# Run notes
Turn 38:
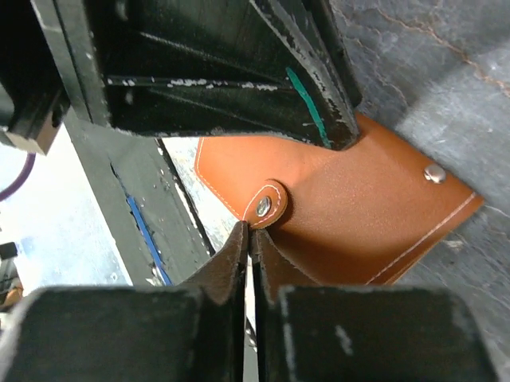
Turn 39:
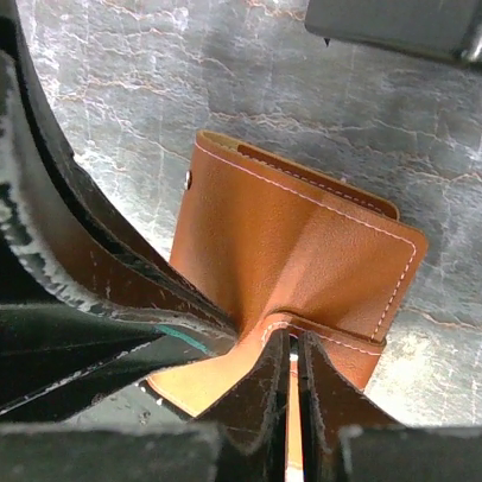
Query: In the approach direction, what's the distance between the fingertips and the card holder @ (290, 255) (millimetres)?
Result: About 19 millimeters
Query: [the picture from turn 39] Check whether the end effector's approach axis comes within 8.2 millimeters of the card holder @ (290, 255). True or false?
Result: False
